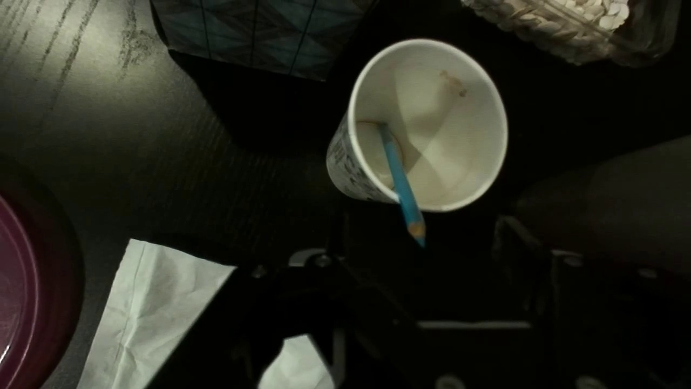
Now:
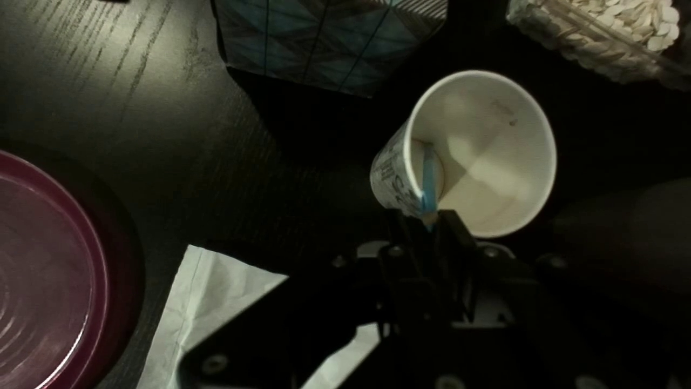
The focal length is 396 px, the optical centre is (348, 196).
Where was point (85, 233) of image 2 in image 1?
[12, 230]
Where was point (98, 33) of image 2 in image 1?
[23, 14]
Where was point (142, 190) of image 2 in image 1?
[78, 183]
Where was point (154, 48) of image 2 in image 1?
[87, 31]
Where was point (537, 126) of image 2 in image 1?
[488, 99]
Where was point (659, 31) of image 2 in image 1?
[610, 11]
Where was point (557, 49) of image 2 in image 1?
[512, 31]
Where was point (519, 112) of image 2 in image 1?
[469, 85]
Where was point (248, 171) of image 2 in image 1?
[196, 160]
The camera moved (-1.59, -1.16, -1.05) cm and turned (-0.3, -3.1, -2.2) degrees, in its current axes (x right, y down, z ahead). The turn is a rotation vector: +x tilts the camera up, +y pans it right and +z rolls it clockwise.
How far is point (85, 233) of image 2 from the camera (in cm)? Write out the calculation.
In image 1: (12, 230)
Lens distortion: small
Corrected for the turn = (12, 230) rotated by (0.3, 3.1, 2.2) degrees = (46, 215)
Parallax in x = 46 - 85 = -39 px
Pixels from centre = 46 - 348 = -302 px
Depth = (focal length × move right - pixels from centre × move ahead) / parallax = (396 × (-1.59) - (-302) × (-1.05)) / (-39) = (-629.64 - 317.1) / (-39) = -946.74 / (-39) = 24.3 cm
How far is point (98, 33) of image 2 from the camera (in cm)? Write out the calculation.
In image 1: (23, 14)
Lens distortion: small
Corrected for the turn = (23, 14) rotated by (0.3, 3.1, 2.2) degrees = (63, 7)
Parallax in x = 63 - 98 = -35 px
Pixels from centre = 63 - 348 = -285 px
Depth = (focal length × move right - pixels from centre × move ahead) / parallax = (396 × (-1.59) - (-285) × (-1.05)) / (-35) = (-629.64 - 299.25) / (-35) = -928.89 / (-35) = 26.5 cm
